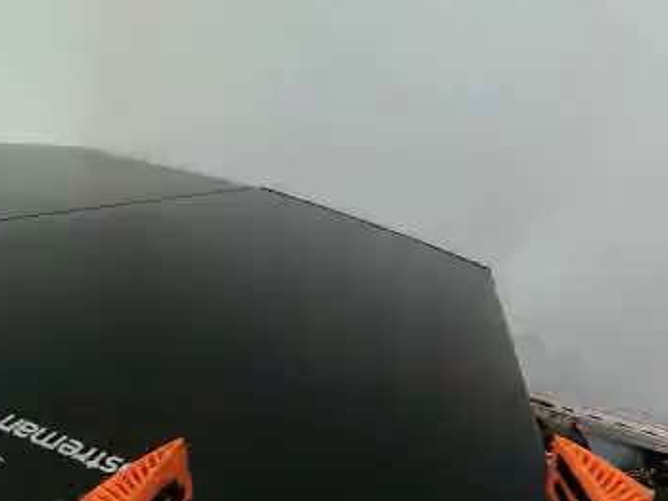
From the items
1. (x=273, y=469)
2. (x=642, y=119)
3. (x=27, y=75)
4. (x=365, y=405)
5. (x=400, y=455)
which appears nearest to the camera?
(x=273, y=469)

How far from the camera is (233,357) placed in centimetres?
28.6

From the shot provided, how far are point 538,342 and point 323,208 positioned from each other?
1.580 ft

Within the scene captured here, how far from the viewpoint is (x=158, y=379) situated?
244 mm

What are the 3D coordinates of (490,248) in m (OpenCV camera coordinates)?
(0.286, -0.002, 0.838)

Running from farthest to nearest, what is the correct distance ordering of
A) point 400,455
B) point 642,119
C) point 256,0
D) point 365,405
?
point 256,0
point 642,119
point 365,405
point 400,455

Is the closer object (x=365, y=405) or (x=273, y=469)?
(x=273, y=469)

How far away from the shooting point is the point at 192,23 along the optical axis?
0.919 m

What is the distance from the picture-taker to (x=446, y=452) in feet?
0.794

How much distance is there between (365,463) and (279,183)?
0.752 meters

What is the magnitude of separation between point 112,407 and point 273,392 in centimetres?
8.5

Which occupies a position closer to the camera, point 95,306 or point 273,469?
point 273,469

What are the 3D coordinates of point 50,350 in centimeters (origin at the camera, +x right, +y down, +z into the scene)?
(-14.9, 5.3, 24.6)

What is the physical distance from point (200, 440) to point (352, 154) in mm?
727

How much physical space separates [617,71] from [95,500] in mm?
887

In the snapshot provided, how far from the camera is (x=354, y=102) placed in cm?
86.9

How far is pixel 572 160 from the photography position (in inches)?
31.13

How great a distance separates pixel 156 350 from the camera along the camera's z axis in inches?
10.70

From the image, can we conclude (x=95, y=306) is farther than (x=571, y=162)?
No

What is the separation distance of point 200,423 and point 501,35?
789 mm

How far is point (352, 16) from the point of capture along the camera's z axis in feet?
2.789

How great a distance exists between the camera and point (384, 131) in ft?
2.830

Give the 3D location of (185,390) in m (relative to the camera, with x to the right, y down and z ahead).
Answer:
(-0.080, 0.075, 0.241)
